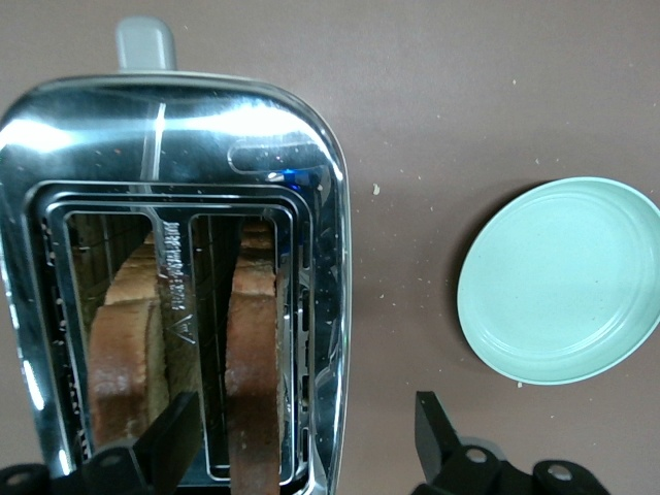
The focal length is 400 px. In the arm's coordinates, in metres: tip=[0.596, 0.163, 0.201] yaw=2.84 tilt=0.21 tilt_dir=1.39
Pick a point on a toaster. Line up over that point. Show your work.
Toaster: pixel (131, 154)
Going straight down, the gripper lands at: (310, 369)
Offset right in the image ≈ -0.067 m
Offset up in the image ≈ 0.101 m
Image right, in the arm's axes = (cos(yaw), sin(yaw)) = (cos(2.84), sin(2.84)) = (-0.955, 0.297)
Image up, in the arm's axes = (-sin(yaw), cos(yaw)) = (-0.297, -0.955)
Move = offset right × image right + offset up × image up = -0.067 × (-0.955, 0.297) + 0.101 × (-0.297, -0.955) = (0.034, -0.116) m
Goal = tip + move = (0.596, 0.163) + (0.034, -0.116) = (0.630, 0.047) m
Distance to move = √(0.034² + (-0.116)²) = 0.121 m
Lined up to begin with (within 0.02 m)? 0.121 ≥ 0.02, so no
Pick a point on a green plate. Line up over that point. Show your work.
Green plate: pixel (560, 281)
Going straight down, the gripper lands at: (310, 369)
Offset right in the image ≈ 0.227 m
Offset up in the image ≈ -0.031 m, ignoring height (the point only appears above the landing spot because of the viewpoint)
Image right, in the arm's axes = (cos(yaw), sin(yaw)) = (cos(2.84), sin(2.84)) = (-0.955, 0.297)
Image up, in the arm's axes = (-sin(yaw), cos(yaw)) = (-0.297, -0.955)
Move = offset right × image right + offset up × image up = 0.227 × (-0.955, 0.297) + (-0.031) × (-0.297, -0.955) = (-0.208, 0.097) m
Goal = tip + move = (0.596, 0.163) + (-0.208, 0.097) = (0.388, 0.260) m
Distance to move = √((-0.208)² + 0.097²) = 0.230 m
Lined up to begin with (within 0.02 m)? 0.230 ≥ 0.02, so no
